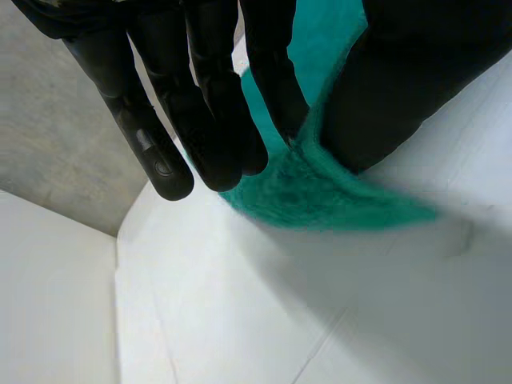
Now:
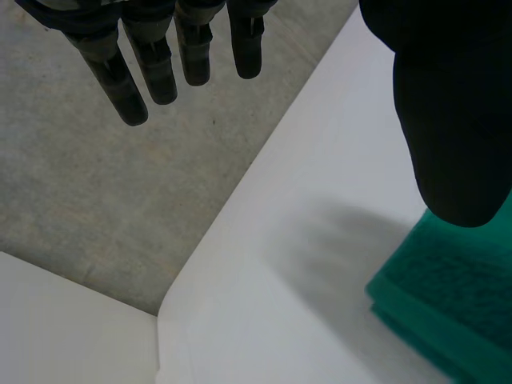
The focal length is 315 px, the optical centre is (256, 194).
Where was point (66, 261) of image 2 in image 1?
[24, 184]
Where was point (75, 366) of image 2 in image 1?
[40, 259]
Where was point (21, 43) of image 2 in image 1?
out of view
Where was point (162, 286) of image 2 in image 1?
[120, 210]
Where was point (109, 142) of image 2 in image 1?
[60, 68]
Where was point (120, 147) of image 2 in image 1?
[72, 74]
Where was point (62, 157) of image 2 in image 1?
[13, 80]
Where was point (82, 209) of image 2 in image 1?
[37, 134]
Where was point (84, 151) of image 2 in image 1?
[35, 76]
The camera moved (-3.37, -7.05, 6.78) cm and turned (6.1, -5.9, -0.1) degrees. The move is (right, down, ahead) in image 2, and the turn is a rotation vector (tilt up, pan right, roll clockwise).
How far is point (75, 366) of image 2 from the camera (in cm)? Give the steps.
Same point in image 1: (40, 259)
Lens distortion: small
Corrected for the turn = (40, 259) rotated by (-6.1, 5.9, 0.1) degrees = (80, 289)
Disparity in y = 289 - 366 = -77 px
Pixels from centre = 289 - 194 = 95 px
Depth = (focal length · move down - pixels from centre · move ahead) / disparity = (315 · (-7.05) - 95 · 6.78) / (-77) = (-2220.75 - 644.1) / (-77) = -2864.85 / (-77) = 37.2 cm
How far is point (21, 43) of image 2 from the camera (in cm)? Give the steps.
Same point in image 1: out of view, so can't triangulate
Estimated depth ≈ 44.8 cm
